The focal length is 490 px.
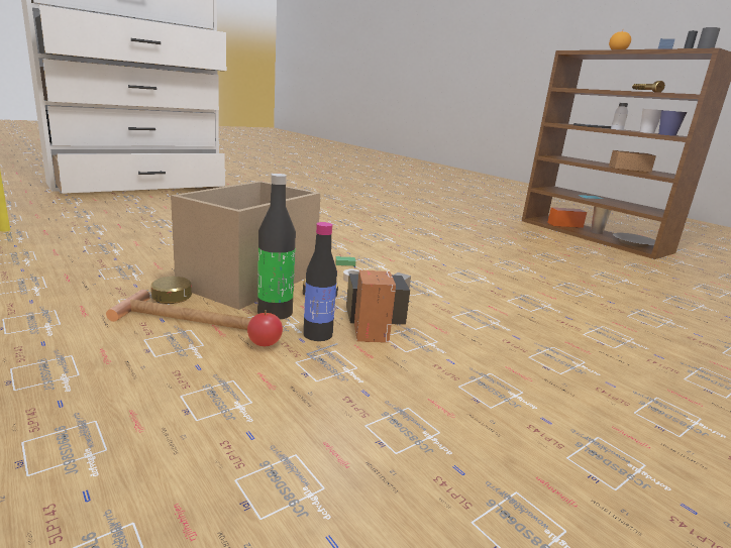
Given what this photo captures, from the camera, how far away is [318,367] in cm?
87.0

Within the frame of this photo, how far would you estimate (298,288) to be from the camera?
1207mm

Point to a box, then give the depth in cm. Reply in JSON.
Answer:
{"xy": [374, 306], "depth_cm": 95.0}

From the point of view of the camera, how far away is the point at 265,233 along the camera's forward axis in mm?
972

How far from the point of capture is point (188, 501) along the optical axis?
1.871 ft

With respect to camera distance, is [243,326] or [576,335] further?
[576,335]

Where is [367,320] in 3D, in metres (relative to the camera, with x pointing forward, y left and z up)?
(0.959, -0.002, -0.091)

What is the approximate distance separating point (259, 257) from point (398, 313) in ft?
1.039

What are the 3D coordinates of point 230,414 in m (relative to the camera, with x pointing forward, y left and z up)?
(0.726, 0.202, -0.210)

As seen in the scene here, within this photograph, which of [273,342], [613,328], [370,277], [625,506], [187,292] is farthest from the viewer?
[613,328]

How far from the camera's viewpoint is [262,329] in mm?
890

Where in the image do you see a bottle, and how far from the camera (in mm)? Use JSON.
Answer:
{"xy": [320, 288], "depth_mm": 921}

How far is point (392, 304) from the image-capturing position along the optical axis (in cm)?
95.2

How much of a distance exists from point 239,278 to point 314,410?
39.8 cm

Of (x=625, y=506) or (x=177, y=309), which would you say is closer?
(x=625, y=506)

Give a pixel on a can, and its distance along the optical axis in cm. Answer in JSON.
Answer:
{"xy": [171, 290], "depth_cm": 104.8}

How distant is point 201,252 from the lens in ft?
3.518

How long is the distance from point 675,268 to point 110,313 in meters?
1.695

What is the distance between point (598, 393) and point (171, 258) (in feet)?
3.529

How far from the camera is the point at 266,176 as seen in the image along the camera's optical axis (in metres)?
2.656
